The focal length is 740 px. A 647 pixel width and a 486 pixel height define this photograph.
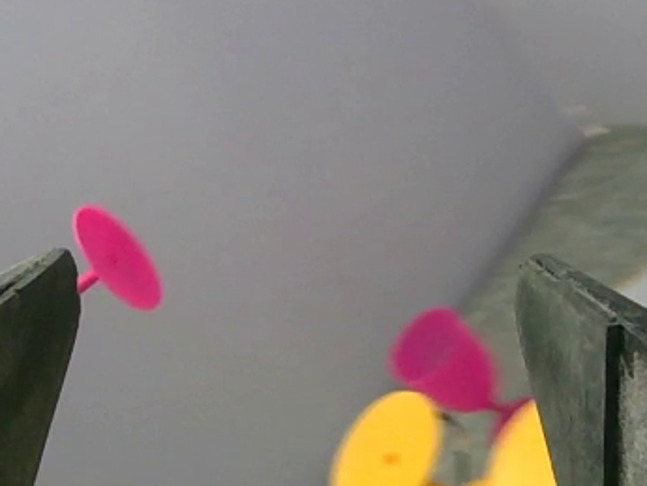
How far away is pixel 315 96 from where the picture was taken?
0.867 m

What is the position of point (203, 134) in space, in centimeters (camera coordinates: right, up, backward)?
(-13.5, 12.3, -82.3)

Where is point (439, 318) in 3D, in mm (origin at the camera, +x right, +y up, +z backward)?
(114, -73, -733)

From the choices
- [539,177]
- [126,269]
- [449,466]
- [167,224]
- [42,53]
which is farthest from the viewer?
[539,177]

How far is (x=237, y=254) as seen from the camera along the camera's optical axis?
86.7 cm

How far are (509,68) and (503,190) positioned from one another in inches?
6.46

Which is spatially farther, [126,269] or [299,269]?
[299,269]

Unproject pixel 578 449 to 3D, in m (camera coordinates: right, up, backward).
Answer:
(0.040, -0.032, -0.118)

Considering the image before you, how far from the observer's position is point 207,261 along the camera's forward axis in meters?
0.854

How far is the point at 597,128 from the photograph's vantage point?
101.6cm

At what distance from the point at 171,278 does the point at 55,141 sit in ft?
0.648

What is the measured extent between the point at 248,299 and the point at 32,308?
758mm

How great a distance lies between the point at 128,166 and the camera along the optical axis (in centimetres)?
79.8

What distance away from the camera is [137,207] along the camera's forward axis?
2.659 feet

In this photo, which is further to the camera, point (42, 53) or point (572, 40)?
point (572, 40)

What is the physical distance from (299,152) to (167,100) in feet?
0.549

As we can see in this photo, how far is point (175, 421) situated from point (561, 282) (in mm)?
803

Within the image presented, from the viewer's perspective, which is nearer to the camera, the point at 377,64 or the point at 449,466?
the point at 449,466

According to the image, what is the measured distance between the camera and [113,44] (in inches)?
30.14

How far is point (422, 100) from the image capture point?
925 millimetres

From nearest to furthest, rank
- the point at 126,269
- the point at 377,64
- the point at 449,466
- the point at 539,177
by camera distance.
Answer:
the point at 449,466, the point at 126,269, the point at 377,64, the point at 539,177

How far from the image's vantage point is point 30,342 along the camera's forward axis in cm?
12.9

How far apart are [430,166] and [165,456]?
47.8 cm
